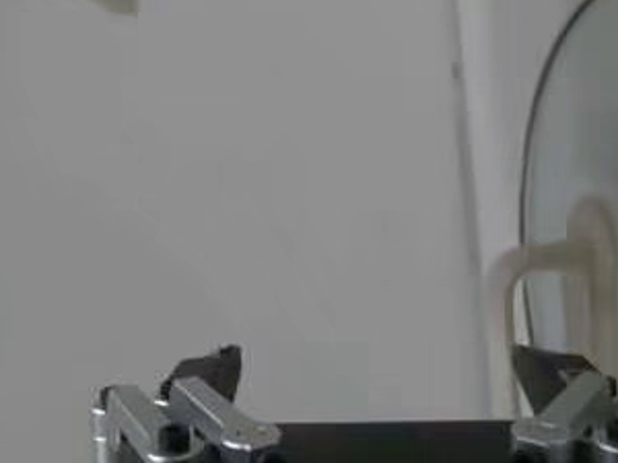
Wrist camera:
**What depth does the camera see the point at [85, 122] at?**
Approximately 499 mm

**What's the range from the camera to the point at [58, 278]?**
Approximately 517 mm

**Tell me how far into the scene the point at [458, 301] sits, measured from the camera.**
Approximately 535 mm

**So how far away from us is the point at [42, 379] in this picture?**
Approximately 528 mm

